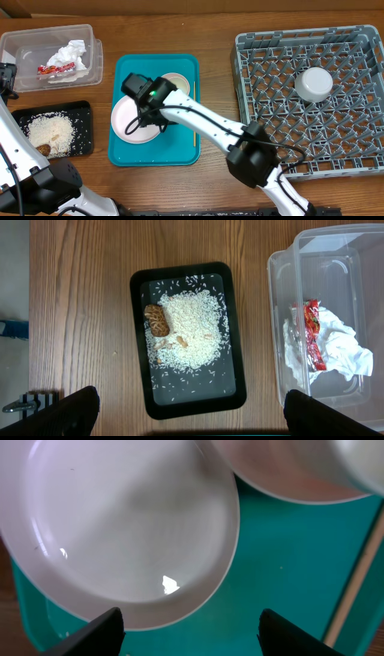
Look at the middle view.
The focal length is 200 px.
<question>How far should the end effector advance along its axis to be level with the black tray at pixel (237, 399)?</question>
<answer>About 0.218 m, forward only.</answer>
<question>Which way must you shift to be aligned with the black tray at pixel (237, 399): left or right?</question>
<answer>Hmm, right.</answer>
